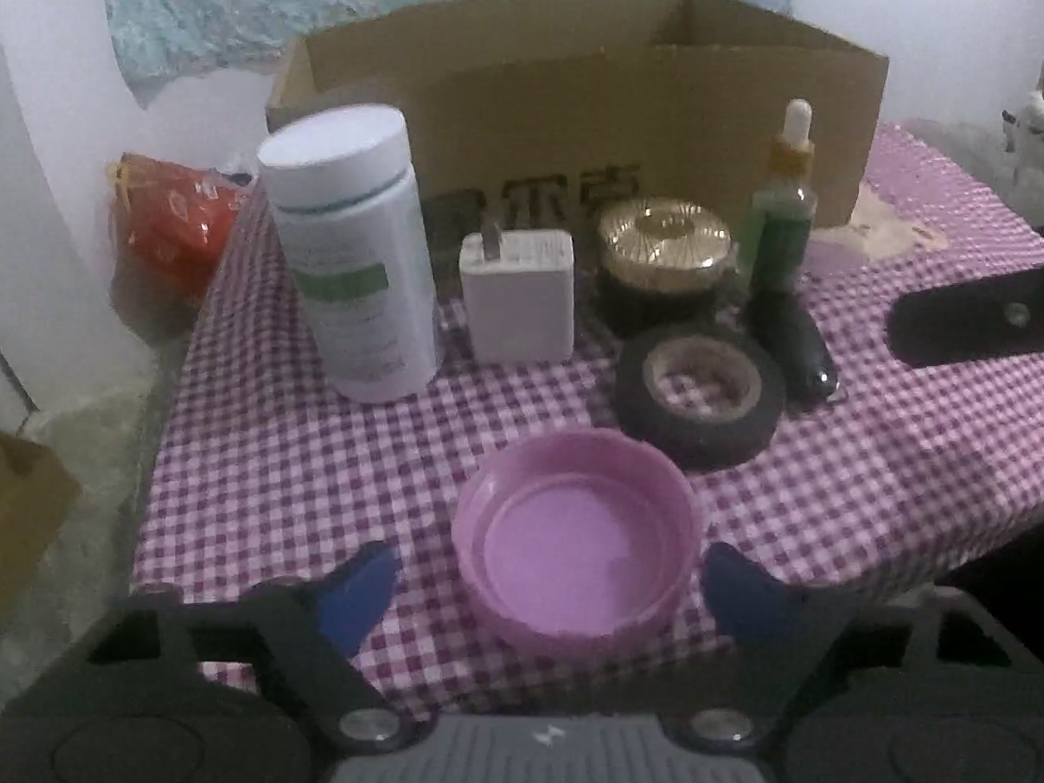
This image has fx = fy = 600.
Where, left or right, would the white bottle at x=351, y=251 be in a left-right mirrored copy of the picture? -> Right
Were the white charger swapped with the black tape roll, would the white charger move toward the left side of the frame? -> No
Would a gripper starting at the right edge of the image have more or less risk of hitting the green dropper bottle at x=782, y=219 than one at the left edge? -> More
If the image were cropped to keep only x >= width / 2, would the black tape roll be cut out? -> No
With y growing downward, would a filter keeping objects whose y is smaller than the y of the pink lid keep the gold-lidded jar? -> Yes
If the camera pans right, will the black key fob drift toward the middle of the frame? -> Yes
